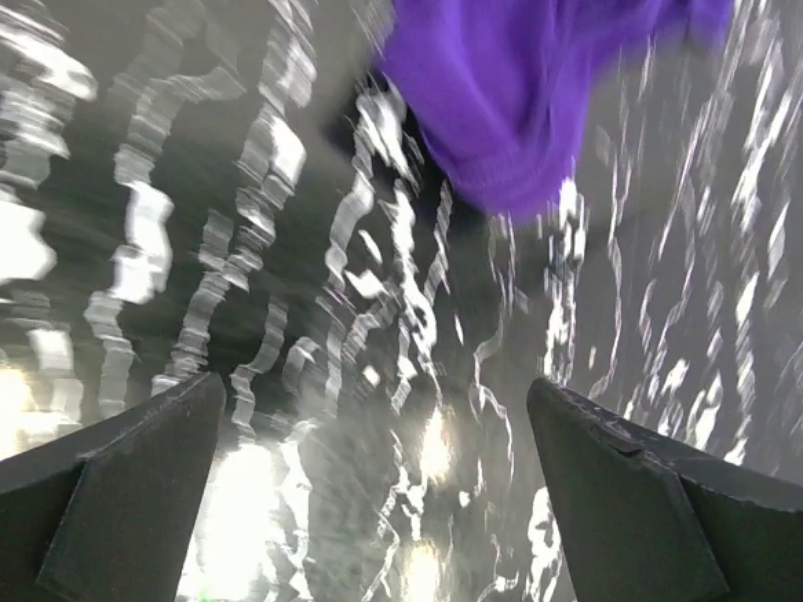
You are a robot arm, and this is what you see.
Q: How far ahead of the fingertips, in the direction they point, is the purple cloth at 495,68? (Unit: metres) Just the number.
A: 0.194
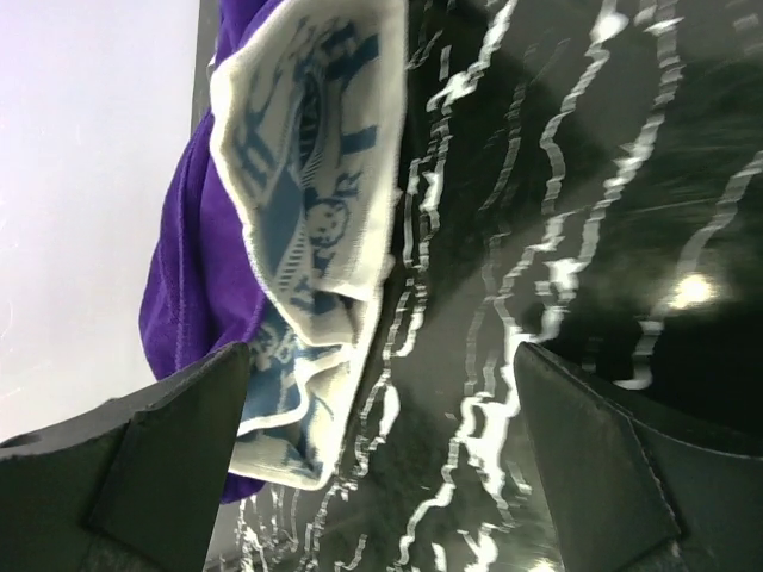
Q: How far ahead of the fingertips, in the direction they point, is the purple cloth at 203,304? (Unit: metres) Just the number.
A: 0.090
